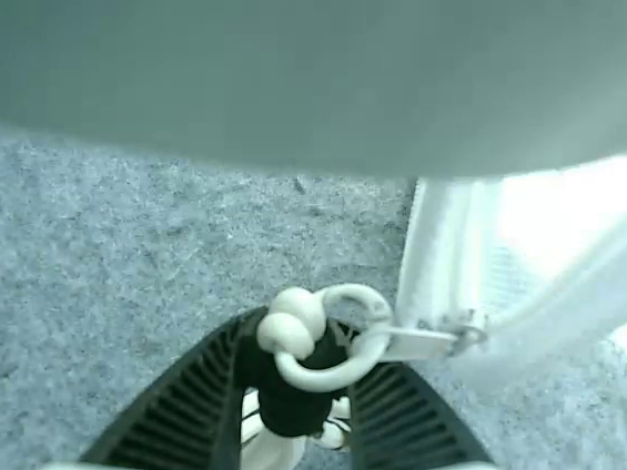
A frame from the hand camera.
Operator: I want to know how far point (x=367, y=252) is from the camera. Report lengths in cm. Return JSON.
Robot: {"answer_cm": 19.8}
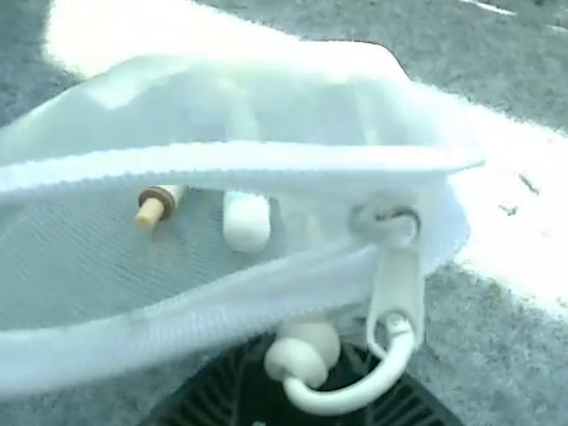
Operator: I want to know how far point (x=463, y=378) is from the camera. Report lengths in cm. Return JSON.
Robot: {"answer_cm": 18.9}
